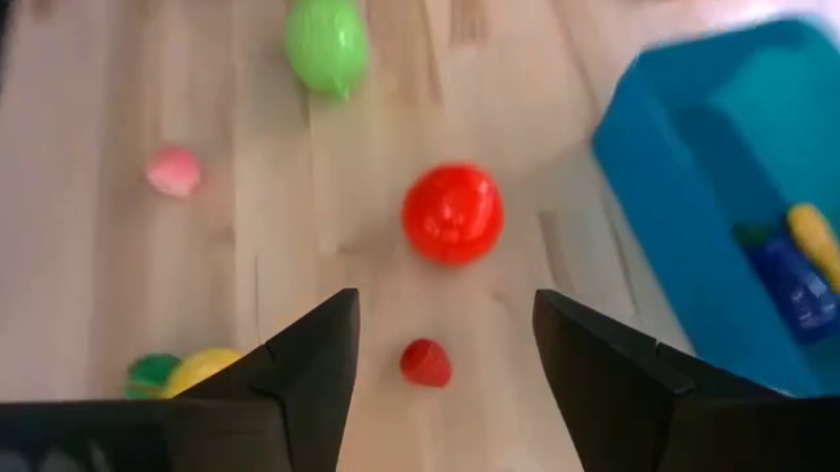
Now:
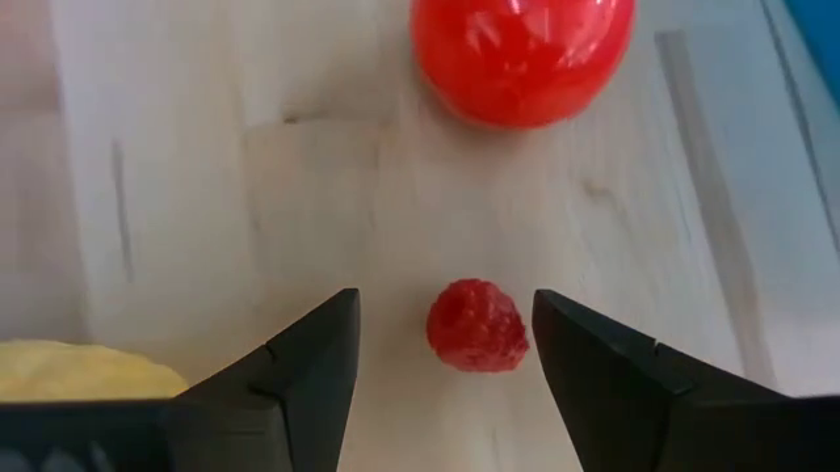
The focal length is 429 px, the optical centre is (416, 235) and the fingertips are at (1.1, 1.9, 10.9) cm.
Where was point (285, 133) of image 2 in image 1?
[337, 259]
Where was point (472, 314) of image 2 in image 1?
[420, 355]
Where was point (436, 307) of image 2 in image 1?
[405, 352]
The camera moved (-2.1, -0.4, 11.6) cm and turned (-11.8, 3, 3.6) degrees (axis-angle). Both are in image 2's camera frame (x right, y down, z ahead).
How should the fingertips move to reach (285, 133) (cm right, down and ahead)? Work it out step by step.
In image 1: (337, 259)
Lens distortion: small
Corrected for the turn = (337, 259) rotated by (11.8, -3, -3.6) degrees = (312, 176)
Shift in y = 176 - 133 = 43 px
Pixels from centre = 176 - 235 = -59 px
Depth = (focal length * move down - pixels from centre * move ahead) / shift = (429 * (-0.4) - (-59) * 11.6) / 43 = (-171.6 - (-684.4)) / 43 = 512.8 / 43 = 11.9 cm
Right of the camera = (x - centre x) * depth / focal length = (285 - 416) * 11.9 / 429 = -3.6 cm
Down from the camera = (y - centre y) * depth / focal length = (133 - 235) * 11.9 / 429 = -2.8 cm
Offset = (right, down, depth) - fingertips = (-3.6, -2.8, 11.9) - (1.1, 1.9, 10.9) = (-4.7, -4.7, 1.0) cm
Between the fingers? no
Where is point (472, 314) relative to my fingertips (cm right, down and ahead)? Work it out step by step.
In image 1: (420, 355)
Lens distortion: small
Corrected for the turn = (420, 355) rotated by (11.8, -3, -3.6) degrees = (402, 264)
Shift in x = 402 - 472 = -70 px
Pixels from centre = 402 - 416 = -14 px
Depth = (focal length * move right - pixels from centre * move ahead) / shift = (429 * (-2.1) - (-14) * 11.6) / (-70) = (-900.9 - (-162.4)) / (-70) = -738.5 / (-70) = 10.6 cm
Right of the camera = (x - centre x) * depth / focal length = (472 - 416) * 10.6 / 429 = 1.4 cm
Down from the camera = (y - centre y) * depth / focal length = (314 - 235) * 10.6 / 429 = 2.0 cm
Offset = (right, down, depth) - fingertips = (1.4, 2.0, 10.6) - (1.1, 1.9, 10.9) = (0.3, 0.1, -0.3) cm
Between the fingers? yes
